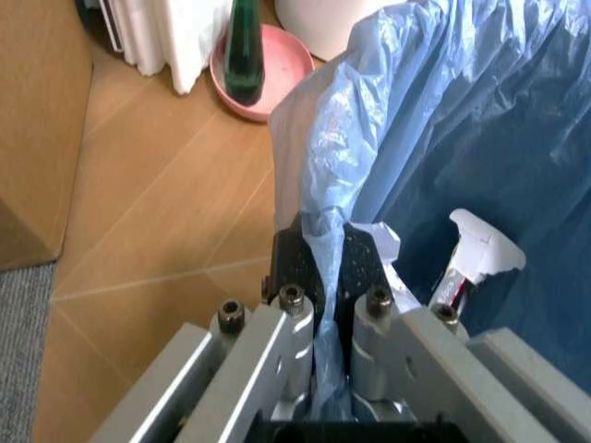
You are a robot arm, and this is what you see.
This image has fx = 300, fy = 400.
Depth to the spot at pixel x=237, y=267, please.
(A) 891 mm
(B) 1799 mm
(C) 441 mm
(C) 441 mm

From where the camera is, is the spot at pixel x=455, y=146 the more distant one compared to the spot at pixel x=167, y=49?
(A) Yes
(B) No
(B) No

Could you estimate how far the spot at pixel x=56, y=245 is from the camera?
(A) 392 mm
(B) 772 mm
(A) 392 mm

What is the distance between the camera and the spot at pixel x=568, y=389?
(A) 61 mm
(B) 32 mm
(A) 61 mm

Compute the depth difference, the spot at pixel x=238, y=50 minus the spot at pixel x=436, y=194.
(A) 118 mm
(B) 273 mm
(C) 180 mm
(B) 273 mm

